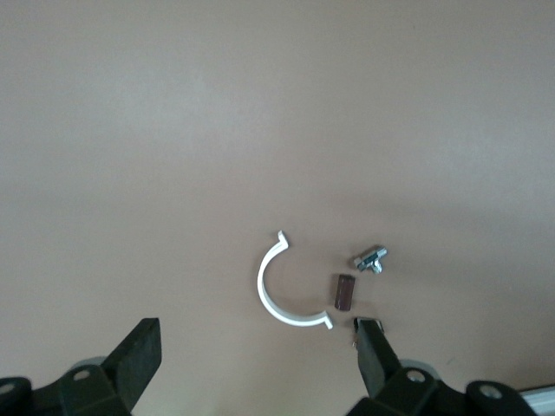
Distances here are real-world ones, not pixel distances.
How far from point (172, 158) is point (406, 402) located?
56.8cm

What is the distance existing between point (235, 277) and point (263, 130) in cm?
27.3

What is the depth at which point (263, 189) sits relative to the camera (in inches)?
23.48

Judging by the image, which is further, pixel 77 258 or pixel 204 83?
pixel 77 258

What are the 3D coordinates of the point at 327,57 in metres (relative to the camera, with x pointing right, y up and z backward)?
(0.078, 0.255, -0.554)

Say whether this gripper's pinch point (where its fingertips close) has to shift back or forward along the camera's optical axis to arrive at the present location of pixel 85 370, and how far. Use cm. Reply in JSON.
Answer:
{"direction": "back", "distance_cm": 5.8}

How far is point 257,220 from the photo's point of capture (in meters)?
0.61

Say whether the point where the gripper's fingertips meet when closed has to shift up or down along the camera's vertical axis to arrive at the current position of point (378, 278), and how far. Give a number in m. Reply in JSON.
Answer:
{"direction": "down", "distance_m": 0.061}

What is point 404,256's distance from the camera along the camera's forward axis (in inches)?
23.89

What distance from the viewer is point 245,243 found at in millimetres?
615

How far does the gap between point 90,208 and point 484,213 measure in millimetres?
709

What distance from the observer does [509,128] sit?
22.09 inches

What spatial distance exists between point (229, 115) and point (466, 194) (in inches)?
17.06

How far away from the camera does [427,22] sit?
1.766 feet

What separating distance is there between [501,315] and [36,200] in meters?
0.89

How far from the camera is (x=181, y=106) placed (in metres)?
0.58

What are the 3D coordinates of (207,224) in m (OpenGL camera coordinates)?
(-0.132, -0.022, -0.612)

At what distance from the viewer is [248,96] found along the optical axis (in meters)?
0.57

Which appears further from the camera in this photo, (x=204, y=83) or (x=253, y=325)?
(x=253, y=325)

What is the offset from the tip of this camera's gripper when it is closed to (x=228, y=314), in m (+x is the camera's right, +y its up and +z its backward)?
(-0.088, -0.134, -0.477)

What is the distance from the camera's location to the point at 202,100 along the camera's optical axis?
574 mm

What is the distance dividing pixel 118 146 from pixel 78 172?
91mm

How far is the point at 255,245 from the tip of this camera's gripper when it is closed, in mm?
452

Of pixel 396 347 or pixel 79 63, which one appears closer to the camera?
pixel 79 63

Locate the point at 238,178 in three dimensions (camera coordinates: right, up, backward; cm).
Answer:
(-7.3, 5.8, -59.5)
